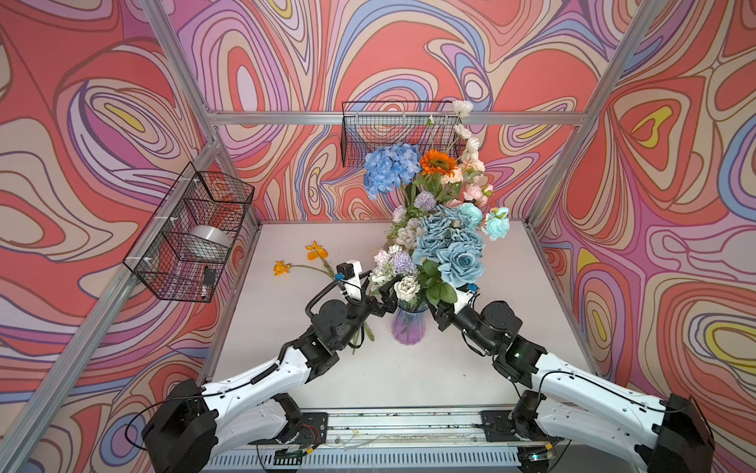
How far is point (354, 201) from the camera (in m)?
1.210
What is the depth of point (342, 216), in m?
1.270
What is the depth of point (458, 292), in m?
0.617
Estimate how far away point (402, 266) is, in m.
0.691
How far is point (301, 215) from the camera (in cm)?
126.1
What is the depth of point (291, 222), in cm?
128.2
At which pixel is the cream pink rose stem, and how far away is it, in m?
(473, 170), 0.855 m
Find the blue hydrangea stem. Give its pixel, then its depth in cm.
(384, 170), 72.6 cm
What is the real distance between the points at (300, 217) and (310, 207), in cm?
8.0
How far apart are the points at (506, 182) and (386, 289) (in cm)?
79.6
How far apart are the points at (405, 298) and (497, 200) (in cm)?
77.7
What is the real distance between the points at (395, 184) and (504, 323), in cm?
40.4
